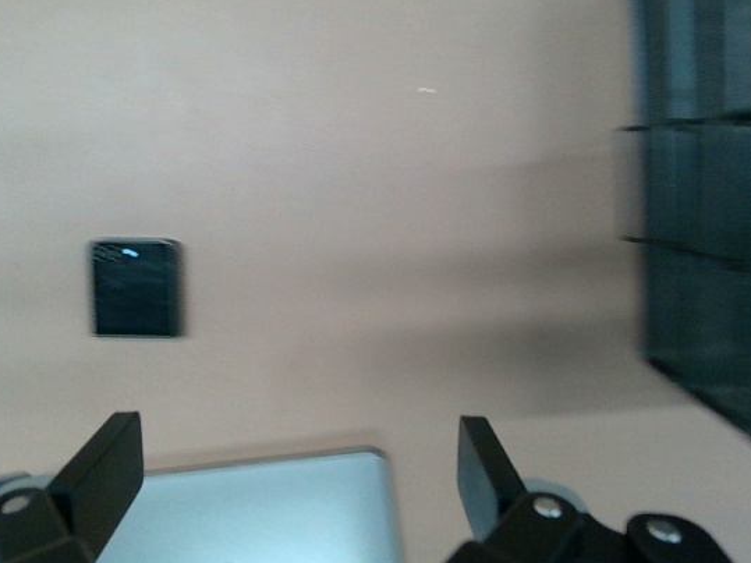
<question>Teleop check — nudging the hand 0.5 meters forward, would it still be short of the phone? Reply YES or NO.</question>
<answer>NO</answer>
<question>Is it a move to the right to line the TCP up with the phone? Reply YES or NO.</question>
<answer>NO</answer>
